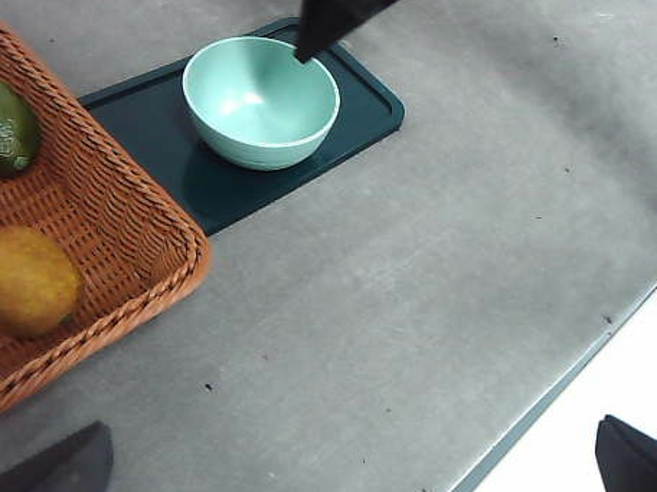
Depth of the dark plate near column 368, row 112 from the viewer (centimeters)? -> 59.6 cm.
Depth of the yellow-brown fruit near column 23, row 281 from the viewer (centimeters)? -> 38.5 cm.
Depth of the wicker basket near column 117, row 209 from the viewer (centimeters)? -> 44.6 cm.
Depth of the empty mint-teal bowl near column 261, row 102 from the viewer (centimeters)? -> 57.1 cm.
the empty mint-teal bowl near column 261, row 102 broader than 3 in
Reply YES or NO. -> YES
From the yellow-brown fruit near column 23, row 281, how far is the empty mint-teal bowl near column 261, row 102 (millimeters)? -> Close to 267 mm.
